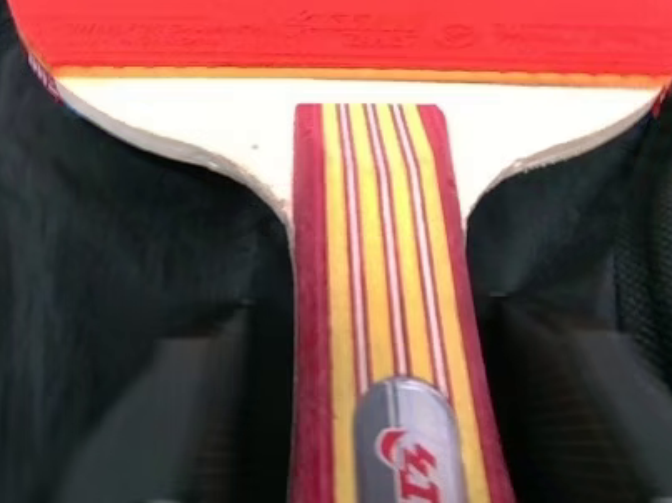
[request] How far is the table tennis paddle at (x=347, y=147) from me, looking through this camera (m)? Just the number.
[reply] 0.099
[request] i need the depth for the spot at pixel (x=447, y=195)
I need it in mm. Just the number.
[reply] 95
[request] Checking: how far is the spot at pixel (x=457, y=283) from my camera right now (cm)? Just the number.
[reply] 8.6
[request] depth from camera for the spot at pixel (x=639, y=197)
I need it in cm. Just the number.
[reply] 12.8
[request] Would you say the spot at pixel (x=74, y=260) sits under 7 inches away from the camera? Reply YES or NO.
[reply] YES.
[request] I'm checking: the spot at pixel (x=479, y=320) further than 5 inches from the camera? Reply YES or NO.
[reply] NO.
